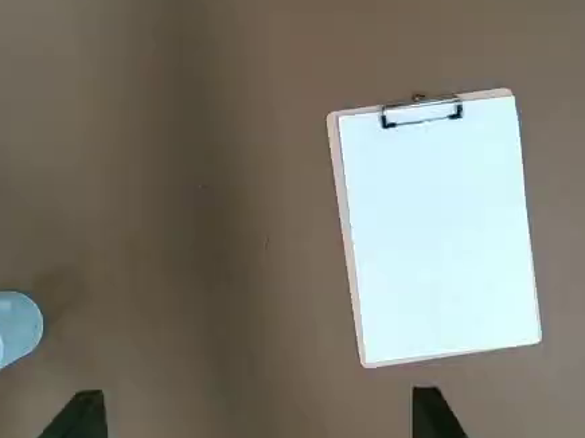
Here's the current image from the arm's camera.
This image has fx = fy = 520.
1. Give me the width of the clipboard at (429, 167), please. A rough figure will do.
Approx. 22 cm.
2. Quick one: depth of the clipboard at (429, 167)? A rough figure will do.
Approx. 62 cm.
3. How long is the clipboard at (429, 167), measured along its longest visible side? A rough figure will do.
Approx. 31 cm.
